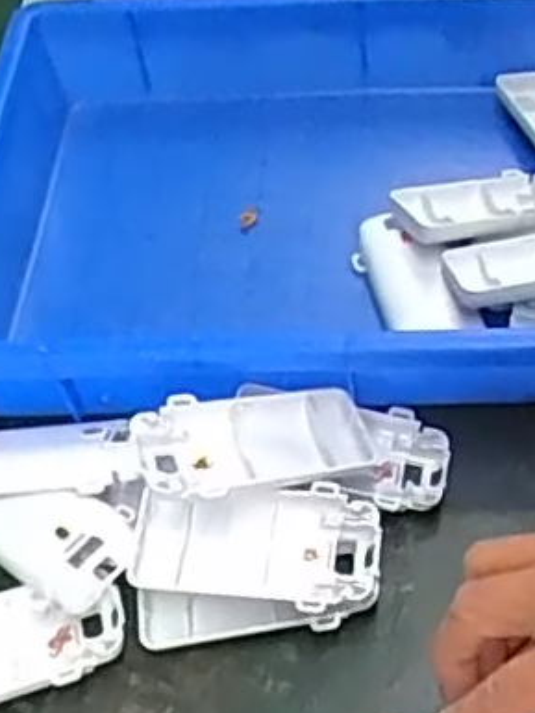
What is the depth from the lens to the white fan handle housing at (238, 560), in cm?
43.2
